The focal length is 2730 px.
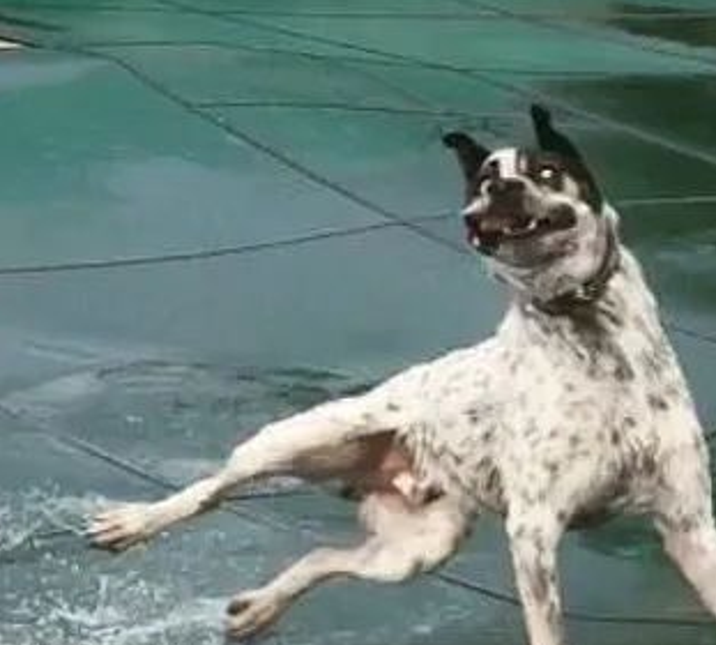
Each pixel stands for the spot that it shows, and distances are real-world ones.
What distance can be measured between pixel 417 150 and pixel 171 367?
8.32 feet

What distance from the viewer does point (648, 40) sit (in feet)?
42.3

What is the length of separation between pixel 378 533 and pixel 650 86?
21.3ft

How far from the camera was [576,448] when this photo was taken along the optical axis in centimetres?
485

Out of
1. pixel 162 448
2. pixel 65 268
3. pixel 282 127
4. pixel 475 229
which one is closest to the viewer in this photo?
pixel 475 229

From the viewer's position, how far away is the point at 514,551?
4908mm

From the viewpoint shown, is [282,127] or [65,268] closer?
[65,268]

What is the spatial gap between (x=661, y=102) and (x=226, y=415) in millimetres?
4323

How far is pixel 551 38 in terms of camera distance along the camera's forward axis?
41.9 ft

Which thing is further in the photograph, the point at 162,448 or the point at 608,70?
the point at 608,70

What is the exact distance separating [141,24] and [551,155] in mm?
7668

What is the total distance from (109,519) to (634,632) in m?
1.35

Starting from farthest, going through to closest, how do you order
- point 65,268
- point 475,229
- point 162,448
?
point 65,268 → point 162,448 → point 475,229

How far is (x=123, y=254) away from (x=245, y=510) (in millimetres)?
2006

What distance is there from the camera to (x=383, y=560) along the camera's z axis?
5339 millimetres

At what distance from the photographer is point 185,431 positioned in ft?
24.0

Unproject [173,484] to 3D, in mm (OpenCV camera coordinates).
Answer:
(-470, 414, 6967)

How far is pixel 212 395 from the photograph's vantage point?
7.62 m

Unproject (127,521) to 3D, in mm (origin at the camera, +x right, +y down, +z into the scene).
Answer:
(-438, 379, 5186)

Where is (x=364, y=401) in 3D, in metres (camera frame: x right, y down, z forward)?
(0.01, 0.16, 5.35)

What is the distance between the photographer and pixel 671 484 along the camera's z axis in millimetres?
4882

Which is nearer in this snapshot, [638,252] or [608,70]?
[638,252]

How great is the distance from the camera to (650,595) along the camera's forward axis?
620 centimetres
